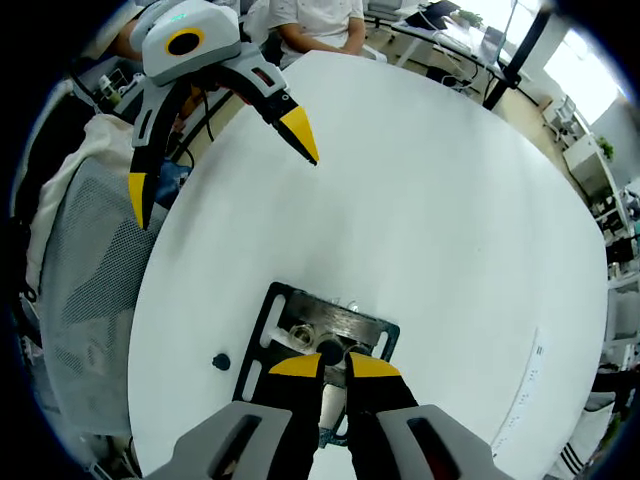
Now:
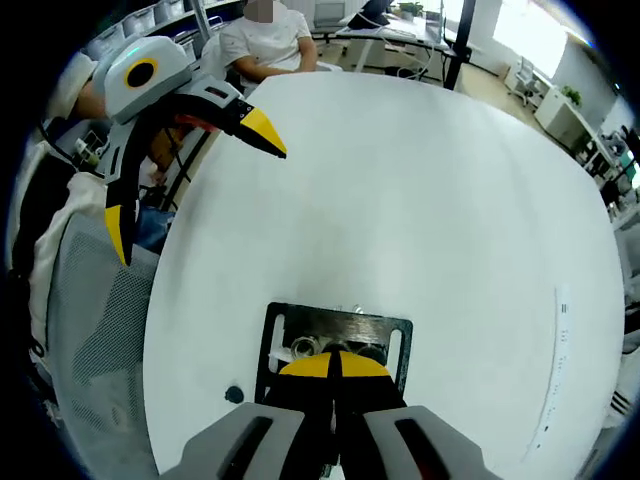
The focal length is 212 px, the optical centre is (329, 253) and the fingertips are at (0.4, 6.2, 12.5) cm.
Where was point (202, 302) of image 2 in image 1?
[204, 267]
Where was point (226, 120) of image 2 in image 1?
[266, 108]
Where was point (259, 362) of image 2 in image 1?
[251, 336]
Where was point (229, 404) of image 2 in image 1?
[215, 369]
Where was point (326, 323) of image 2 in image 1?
[323, 315]
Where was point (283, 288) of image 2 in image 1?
[286, 271]
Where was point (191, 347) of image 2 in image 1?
[186, 309]
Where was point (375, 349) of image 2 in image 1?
[364, 348]
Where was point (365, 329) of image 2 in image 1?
[358, 327]
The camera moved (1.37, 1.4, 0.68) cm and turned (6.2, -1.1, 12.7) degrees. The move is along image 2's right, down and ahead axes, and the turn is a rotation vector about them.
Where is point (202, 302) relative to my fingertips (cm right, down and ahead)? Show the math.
In image 1: (204, 267)
Lens distortion: too large to triangulate
Depth ≈ 20.2 cm
Right of the camera ≈ -14.2 cm
Down from the camera ≈ 5.5 cm
Offset = (right, down, depth) - fingertips = (-14.2, 5.5, 20.2) - (0.4, 6.2, 12.5) = (-14.6, -0.7, 7.7) cm
Between the fingers? no
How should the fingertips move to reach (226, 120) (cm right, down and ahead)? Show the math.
In image 1: (266, 108)
Lens distortion: too large to triangulate
Depth ≈ 13.1 cm
Right of the camera ≈ -8.3 cm
Down from the camera ≈ -10.7 cm
Offset = (right, down, depth) - fingertips = (-8.3, -10.7, 13.1) - (0.4, 6.2, 12.5) = (-8.7, -16.9, 0.6) cm
Between the fingers? no
